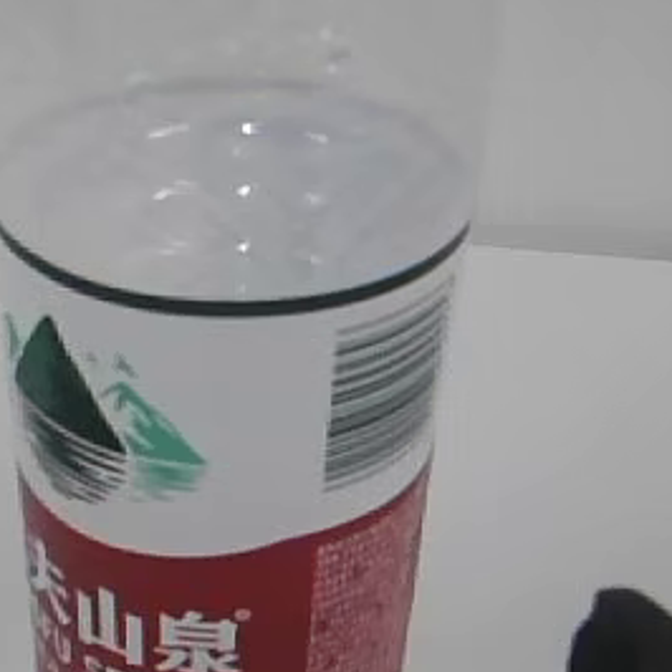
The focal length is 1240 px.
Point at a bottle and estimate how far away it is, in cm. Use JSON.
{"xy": [238, 16], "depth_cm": 38.8}
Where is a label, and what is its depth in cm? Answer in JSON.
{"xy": [226, 453], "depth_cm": 15.0}
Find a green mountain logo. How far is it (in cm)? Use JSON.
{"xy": [109, 440], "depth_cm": 15.3}
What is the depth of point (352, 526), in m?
0.16
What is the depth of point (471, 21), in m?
0.38
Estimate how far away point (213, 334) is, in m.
0.14
